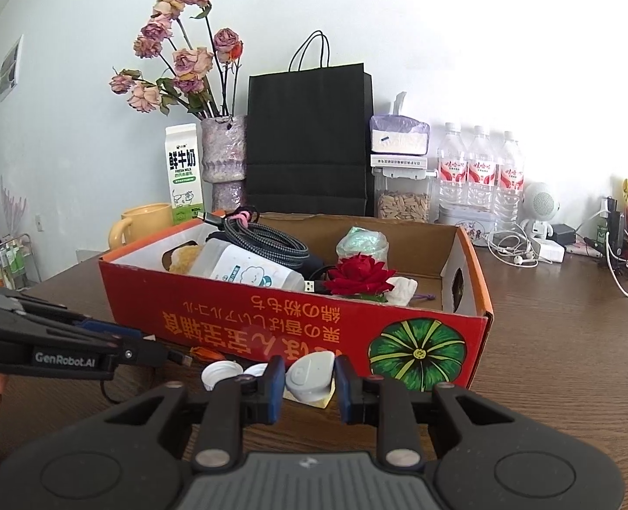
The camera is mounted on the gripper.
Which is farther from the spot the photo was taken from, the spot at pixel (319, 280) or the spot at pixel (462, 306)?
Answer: the spot at pixel (319, 280)
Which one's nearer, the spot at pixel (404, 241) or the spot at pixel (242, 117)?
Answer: the spot at pixel (404, 241)
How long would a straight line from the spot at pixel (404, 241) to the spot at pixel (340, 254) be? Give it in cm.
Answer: 8 cm
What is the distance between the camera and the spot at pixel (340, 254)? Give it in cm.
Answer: 37 cm
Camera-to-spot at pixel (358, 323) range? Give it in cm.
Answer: 19 cm
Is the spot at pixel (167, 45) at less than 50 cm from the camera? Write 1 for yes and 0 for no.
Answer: 0
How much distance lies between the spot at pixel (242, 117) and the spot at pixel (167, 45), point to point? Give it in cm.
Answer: 42 cm
